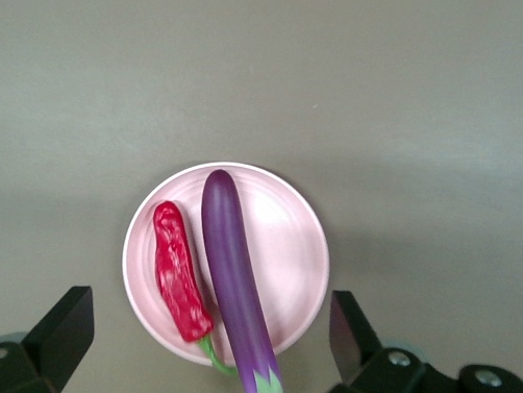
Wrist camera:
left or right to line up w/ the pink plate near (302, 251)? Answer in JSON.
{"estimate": "right"}
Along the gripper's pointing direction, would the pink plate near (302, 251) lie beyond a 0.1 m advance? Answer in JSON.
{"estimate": true}
